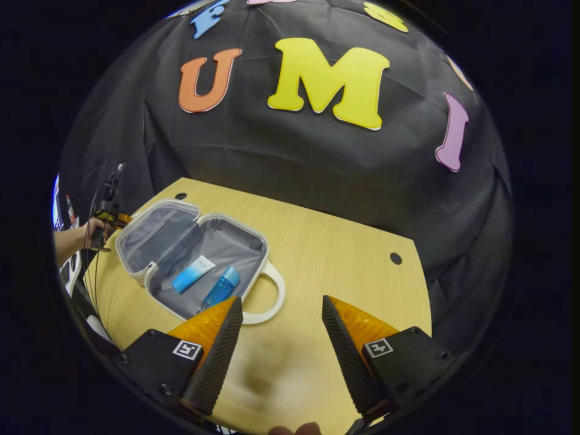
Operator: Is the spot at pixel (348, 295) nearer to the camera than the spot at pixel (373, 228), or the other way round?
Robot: spot at pixel (348, 295)
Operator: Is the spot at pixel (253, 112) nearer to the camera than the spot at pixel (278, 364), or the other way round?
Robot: spot at pixel (278, 364)
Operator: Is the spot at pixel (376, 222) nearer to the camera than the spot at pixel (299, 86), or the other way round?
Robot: spot at pixel (299, 86)
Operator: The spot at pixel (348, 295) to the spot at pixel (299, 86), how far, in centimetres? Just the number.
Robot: 73.9
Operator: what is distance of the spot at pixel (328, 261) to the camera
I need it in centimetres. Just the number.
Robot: 53.3
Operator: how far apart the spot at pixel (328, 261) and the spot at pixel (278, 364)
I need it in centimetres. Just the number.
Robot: 33.5
